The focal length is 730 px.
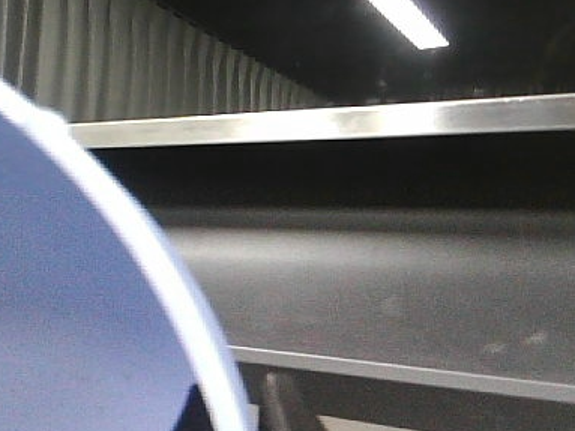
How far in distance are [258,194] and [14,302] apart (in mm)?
255

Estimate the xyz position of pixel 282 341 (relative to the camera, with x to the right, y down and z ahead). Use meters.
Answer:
(-0.002, 0.061, 0.357)

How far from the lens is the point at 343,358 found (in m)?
0.34

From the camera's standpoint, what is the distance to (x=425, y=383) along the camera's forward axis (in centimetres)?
32.0

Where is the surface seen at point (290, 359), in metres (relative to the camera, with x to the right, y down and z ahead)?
(0.001, 0.068, 0.348)

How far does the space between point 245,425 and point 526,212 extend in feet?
0.95

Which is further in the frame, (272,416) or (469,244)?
(469,244)

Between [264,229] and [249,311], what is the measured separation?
0.05 m

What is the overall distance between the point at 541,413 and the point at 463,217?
0.10 m

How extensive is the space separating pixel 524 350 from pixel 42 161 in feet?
0.78

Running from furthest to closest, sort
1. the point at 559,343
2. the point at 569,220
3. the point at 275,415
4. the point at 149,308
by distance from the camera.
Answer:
the point at 569,220 → the point at 559,343 → the point at 149,308 → the point at 275,415

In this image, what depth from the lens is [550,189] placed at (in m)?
0.35

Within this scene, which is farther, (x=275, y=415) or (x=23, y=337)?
(x=23, y=337)

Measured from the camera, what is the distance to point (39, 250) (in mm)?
160

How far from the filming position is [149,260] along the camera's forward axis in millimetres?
96

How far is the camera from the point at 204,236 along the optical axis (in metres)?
0.41

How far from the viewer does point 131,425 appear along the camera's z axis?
156 millimetres

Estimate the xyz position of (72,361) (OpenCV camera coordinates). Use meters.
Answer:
(-0.048, 0.033, 0.162)

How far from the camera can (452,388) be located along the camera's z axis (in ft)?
1.04

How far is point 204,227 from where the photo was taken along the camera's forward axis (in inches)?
16.36

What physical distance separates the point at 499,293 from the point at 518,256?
21 millimetres

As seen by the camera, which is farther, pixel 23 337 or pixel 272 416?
pixel 23 337

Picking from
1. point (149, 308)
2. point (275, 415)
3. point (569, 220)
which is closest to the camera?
point (275, 415)
